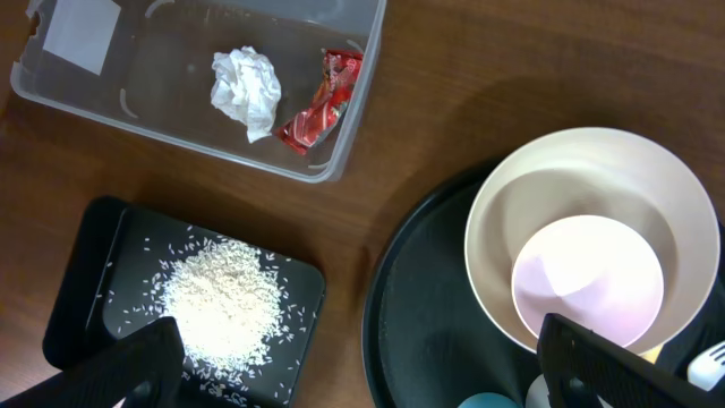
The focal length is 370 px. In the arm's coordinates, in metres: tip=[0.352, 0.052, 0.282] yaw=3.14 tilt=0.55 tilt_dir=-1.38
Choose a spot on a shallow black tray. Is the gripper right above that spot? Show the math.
Shallow black tray: pixel (114, 258)
Going straight down, the gripper lands at: (394, 261)
Offset right in the picture ≈ -0.314 m
Offset up in the picture ≈ -0.004 m
Picture right, in the arm's axes = (cos(yaw), sin(yaw)) = (cos(3.14), sin(3.14)) = (-1.000, 0.002)
Picture up, in the arm's axes = (-sin(yaw), cos(yaw)) = (-0.002, -1.000)
Move = offset right · picture right + offset up · picture up = -0.314 · (-1.000, 0.002) + (-0.004) · (-0.002, -1.000) = (0.314, 0.003) m
New position = tip + move = (0.352, 0.052) + (0.314, 0.003) = (0.666, 0.055) m
Distance to move = √(0.314² + 0.003²) = 0.314 m
Lined up (within 0.02 m)? 0.314 ≥ 0.02, so no
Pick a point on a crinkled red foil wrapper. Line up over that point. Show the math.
Crinkled red foil wrapper: pixel (303, 132)
Going straight down, the gripper lands at: (394, 261)
Offset right in the picture ≈ -0.091 m
Offset up in the picture ≈ 0.129 m
Picture right, in the arm's axes = (cos(yaw), sin(yaw)) = (cos(3.14), sin(3.14)) = (-1.000, 0.002)
Picture up, in the arm's axes = (-sin(yaw), cos(yaw)) = (-0.002, -1.000)
Move = offset right · picture right + offset up · picture up = -0.091 · (-1.000, 0.002) + 0.129 · (-0.002, -1.000) = (0.091, -0.129) m
New position = tip + move = (0.352, 0.052) + (0.091, -0.129) = (0.443, -0.077) m
Distance to move = √(0.091² + (-0.129)²) = 0.158 m
Lined up already (within 0.02 m)? 0.158 ≥ 0.02, so no
